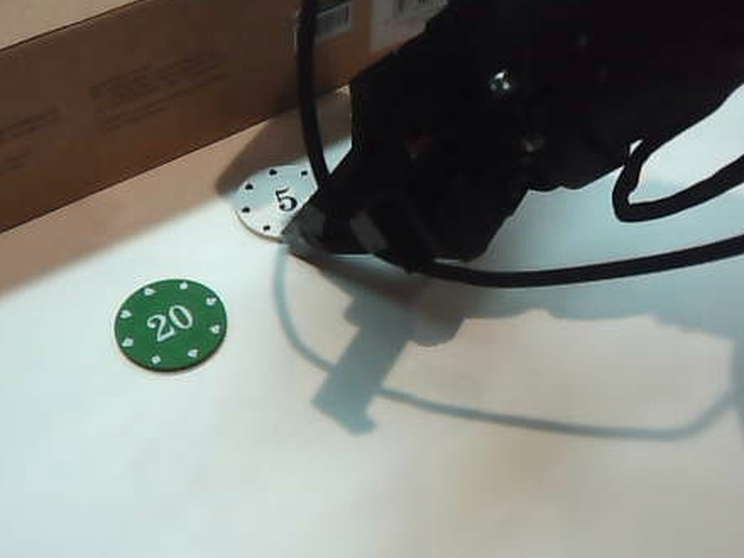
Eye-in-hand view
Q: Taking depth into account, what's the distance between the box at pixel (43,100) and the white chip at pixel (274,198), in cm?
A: 8.8
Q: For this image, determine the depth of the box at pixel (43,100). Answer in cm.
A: 26.0
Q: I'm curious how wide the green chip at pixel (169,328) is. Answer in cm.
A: 3.8
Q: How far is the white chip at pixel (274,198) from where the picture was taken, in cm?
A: 29.6
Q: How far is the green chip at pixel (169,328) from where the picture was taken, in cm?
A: 26.1
